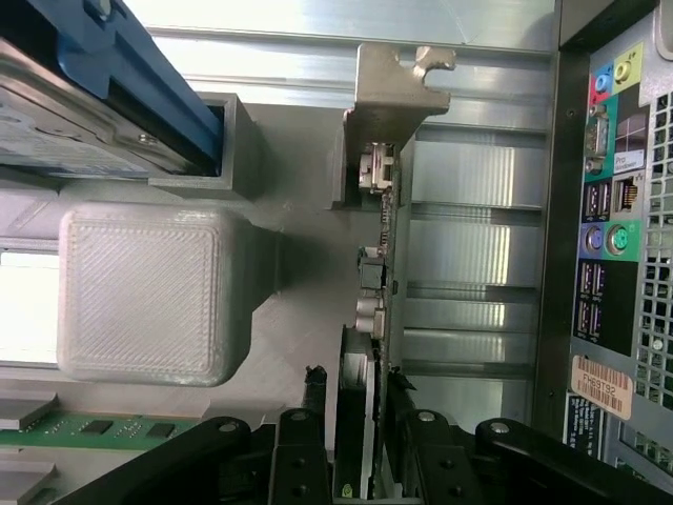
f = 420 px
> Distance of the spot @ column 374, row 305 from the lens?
~13.4 centimeters.
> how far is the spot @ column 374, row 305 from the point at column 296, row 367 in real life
~8.8 centimeters.
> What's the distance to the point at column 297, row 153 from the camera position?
~20.2 centimeters.
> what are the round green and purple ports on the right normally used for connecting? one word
peripherals
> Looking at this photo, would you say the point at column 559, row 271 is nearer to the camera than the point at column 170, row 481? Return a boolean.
False
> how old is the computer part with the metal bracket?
can't tell from a photo
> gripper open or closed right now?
It's closed on the upright card with the metal bracket.
